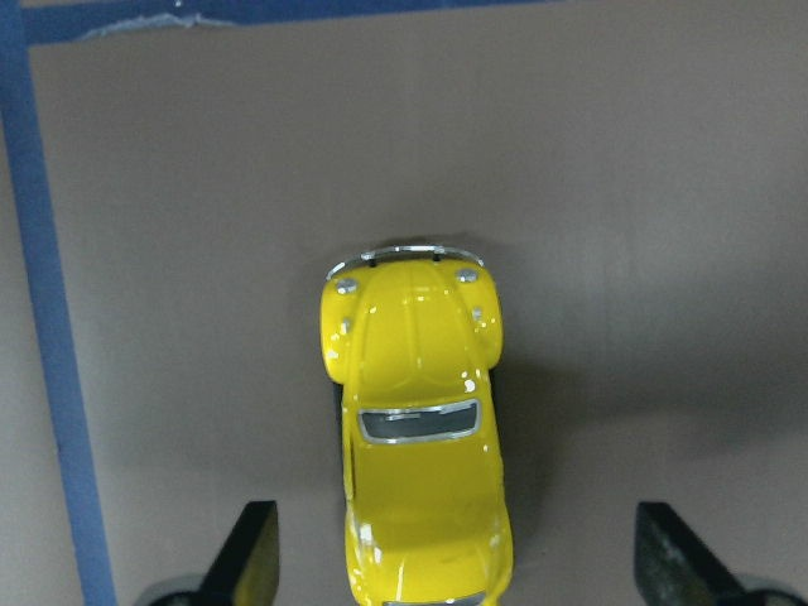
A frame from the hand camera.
The TCP, moving up or down in the tool frame to center on the yellow beetle car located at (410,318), needs to go 5.6 centimeters up.
The lateral shift required before the jaws line up with the yellow beetle car is 1.1 centimeters to the left.
